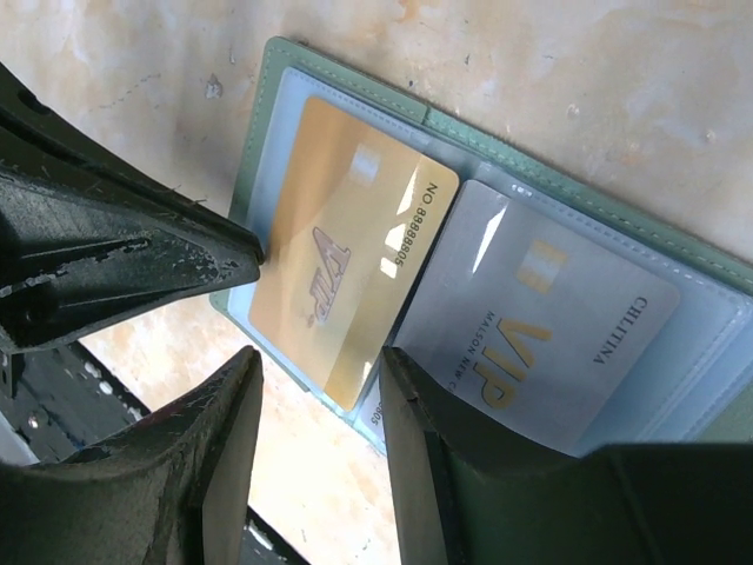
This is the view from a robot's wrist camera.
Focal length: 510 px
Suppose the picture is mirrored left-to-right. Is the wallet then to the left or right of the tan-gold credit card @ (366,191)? left
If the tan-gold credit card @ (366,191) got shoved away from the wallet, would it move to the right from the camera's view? no
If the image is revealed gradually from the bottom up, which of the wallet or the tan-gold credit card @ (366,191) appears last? the tan-gold credit card
